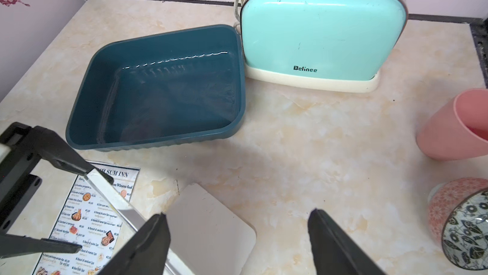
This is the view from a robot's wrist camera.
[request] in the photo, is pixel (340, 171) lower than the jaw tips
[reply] No.
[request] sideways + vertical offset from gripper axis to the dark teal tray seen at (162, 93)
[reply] Left 7.4 inches, down 3.9 inches.
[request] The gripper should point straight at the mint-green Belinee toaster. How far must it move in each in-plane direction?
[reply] Right 4.9 inches, up 2.3 inches.
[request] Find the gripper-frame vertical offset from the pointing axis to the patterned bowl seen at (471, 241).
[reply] Down 7.6 inches.
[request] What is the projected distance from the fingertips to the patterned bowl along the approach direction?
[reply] Approximately 4.6 inches.
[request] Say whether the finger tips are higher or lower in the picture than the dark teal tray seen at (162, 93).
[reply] Lower.
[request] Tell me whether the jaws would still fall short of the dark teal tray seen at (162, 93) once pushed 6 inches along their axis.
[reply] Yes.
